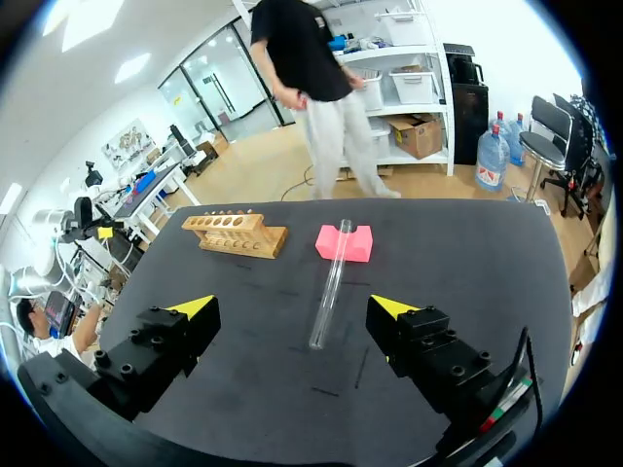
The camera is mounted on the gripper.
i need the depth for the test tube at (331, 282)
Its depth is about 0.294 metres.
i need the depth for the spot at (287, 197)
Its depth is about 1.906 metres.
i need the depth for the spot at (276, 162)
Its depth is about 2.503 metres.
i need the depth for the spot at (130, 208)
Its depth is about 1.390 metres.
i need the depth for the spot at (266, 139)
Its depth is about 3.306 metres.
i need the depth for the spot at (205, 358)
Its depth is about 0.277 metres.
